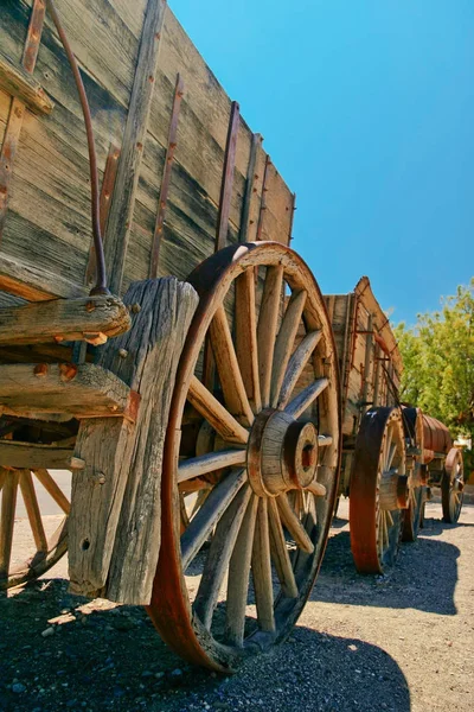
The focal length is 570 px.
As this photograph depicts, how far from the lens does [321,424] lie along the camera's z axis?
354 centimetres

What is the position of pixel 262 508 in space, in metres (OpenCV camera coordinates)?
(0.12, 0.73, 2.73)

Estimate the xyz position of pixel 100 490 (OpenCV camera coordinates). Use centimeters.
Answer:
(-39, 38, 161)

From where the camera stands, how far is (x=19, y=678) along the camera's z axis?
2.38m

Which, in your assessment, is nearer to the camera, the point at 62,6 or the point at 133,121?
the point at 62,6

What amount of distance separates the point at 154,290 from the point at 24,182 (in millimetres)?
506

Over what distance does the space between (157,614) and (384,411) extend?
11.0 ft

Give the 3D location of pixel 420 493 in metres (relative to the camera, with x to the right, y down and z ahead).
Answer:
(2.44, 1.82, 7.53)

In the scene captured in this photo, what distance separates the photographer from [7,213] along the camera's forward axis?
1.65 meters

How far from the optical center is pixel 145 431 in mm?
1729

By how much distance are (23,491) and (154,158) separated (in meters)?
2.59

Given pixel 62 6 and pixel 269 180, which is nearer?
pixel 62 6

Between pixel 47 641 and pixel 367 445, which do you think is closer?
pixel 47 641

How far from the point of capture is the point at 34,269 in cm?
135

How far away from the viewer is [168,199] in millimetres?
2418

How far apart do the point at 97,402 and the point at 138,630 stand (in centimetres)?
199

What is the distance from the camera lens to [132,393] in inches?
66.2

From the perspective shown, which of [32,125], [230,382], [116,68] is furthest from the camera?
[230,382]

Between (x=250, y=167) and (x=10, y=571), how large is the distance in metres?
3.14

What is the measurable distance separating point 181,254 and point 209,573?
4.49ft

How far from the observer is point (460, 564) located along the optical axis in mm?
5598

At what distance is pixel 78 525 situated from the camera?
5.28 feet

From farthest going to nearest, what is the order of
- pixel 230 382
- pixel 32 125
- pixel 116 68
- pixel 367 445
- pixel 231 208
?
pixel 367 445 > pixel 231 208 > pixel 230 382 > pixel 116 68 > pixel 32 125
